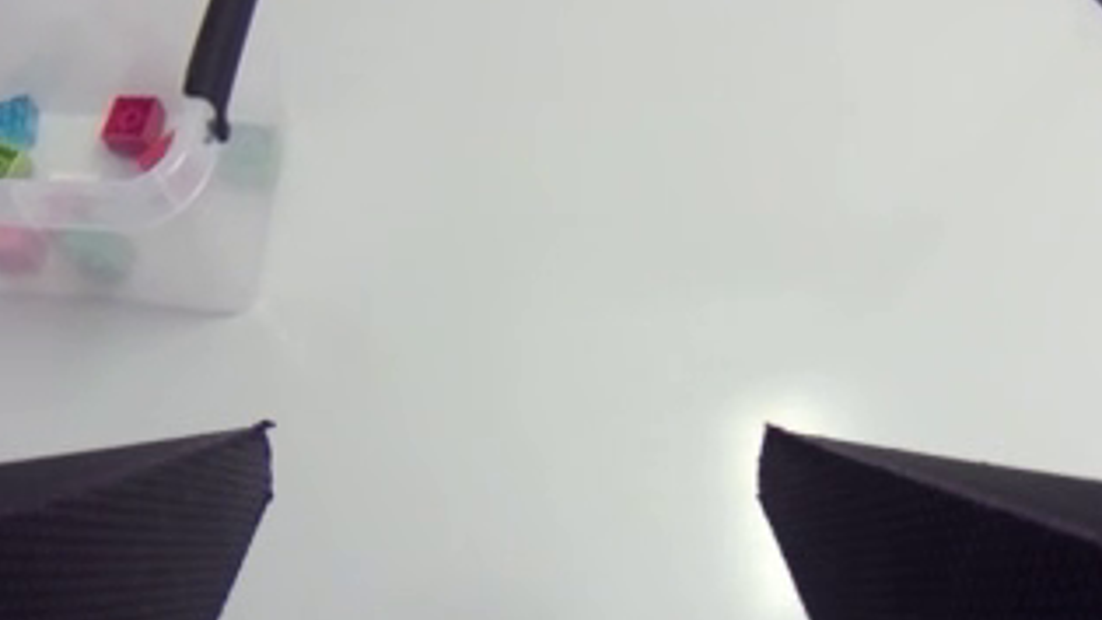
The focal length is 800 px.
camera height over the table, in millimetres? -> approx. 402 mm
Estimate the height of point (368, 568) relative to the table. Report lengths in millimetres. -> approx. 0 mm
